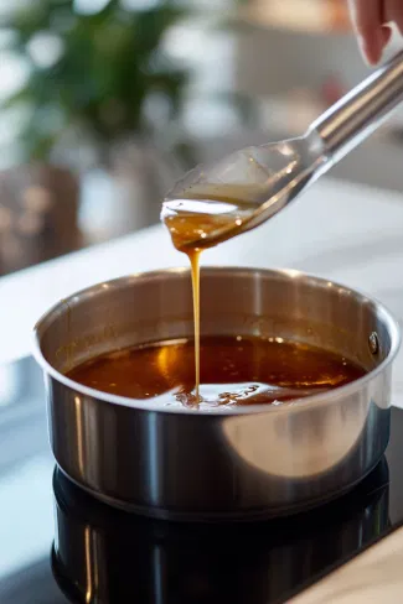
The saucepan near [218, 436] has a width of 17 cm.
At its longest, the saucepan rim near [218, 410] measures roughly 19 cm.
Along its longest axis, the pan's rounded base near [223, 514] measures 16 cm.
